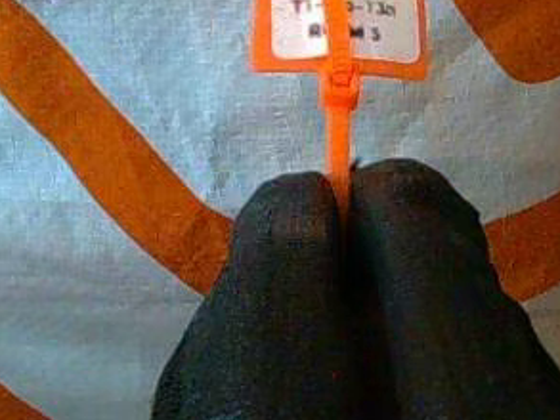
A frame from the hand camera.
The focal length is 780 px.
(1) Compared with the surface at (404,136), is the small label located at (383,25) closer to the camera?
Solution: Yep
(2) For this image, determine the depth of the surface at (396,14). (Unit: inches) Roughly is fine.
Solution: Approx. 5 inches
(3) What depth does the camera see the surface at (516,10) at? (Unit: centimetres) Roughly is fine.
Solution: Approx. 15 centimetres
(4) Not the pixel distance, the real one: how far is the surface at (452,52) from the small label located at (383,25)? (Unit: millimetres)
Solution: Approx. 31 millimetres
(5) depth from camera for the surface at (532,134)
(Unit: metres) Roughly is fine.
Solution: Approx. 0.17 metres
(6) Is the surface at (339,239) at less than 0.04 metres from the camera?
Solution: Nope
